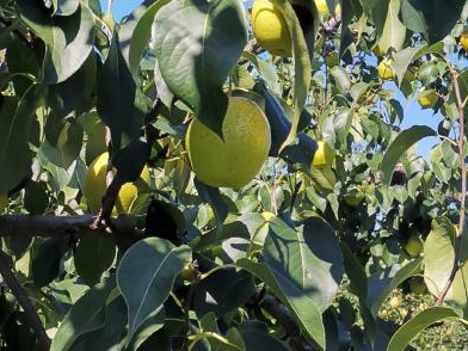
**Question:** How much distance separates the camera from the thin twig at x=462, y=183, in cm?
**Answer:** 86.2

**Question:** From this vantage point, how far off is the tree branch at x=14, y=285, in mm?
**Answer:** 960

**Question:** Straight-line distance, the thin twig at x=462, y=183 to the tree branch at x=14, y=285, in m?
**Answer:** 0.360

